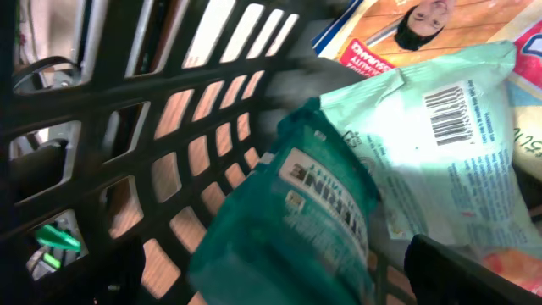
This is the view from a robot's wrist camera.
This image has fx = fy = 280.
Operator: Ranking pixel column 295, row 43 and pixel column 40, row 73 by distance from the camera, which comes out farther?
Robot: pixel column 40, row 73
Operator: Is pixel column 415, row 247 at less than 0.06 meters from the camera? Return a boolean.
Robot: false
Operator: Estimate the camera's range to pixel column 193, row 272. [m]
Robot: 0.073 meters
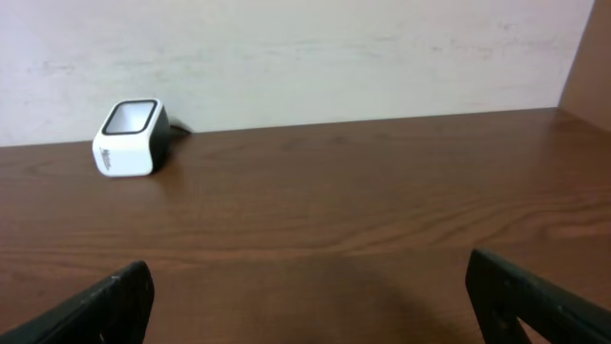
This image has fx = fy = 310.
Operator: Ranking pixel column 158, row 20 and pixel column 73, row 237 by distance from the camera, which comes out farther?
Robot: pixel column 158, row 20
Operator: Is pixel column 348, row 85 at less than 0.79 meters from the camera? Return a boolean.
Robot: true
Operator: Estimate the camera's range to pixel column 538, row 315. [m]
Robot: 0.066 meters
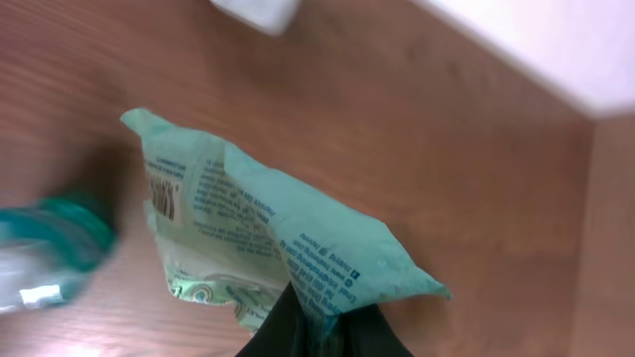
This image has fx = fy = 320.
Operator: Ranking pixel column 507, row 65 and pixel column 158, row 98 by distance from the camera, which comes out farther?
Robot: pixel column 507, row 65
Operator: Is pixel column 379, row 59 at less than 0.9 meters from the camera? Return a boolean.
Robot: true
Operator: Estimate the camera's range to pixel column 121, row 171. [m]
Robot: 0.314 meters
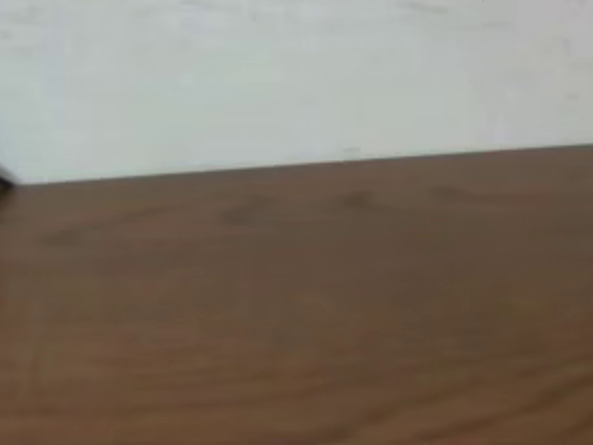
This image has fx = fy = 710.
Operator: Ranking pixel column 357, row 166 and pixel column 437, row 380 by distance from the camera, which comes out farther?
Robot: pixel column 357, row 166
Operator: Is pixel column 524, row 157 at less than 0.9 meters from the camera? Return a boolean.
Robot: true
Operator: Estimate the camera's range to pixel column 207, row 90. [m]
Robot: 0.576 meters
